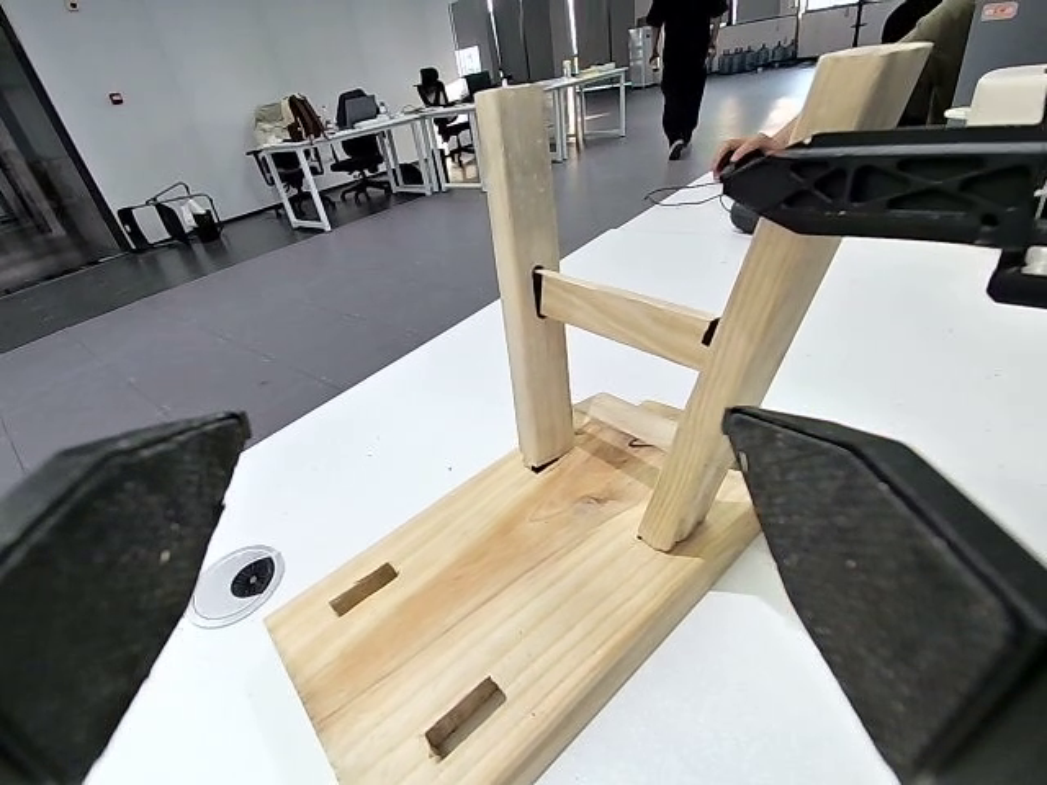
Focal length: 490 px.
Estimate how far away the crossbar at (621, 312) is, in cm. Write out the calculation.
Physical size ≈ 2.4 cm
Opposite edges: (614, 340), (628, 291)
Size in pixels = √((628 − 614)² + (340 − 291)²) = 51 px
Depth = focal length × physical size / size in pixels = 490 × 2.4 / 51 = 23.1 cm
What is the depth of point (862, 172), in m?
0.134
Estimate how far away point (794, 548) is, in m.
0.076
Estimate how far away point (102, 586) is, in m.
0.061
